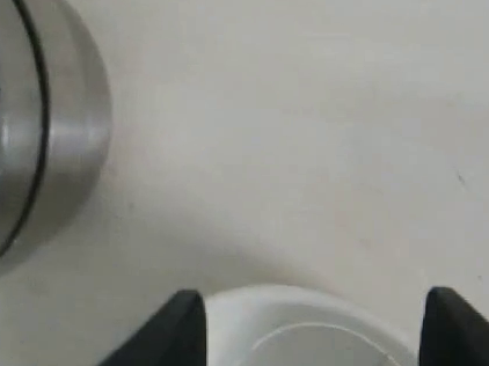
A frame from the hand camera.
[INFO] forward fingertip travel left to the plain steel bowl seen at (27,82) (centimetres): 7.8
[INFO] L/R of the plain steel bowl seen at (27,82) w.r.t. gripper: left
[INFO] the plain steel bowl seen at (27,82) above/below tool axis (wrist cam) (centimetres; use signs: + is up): +3.7
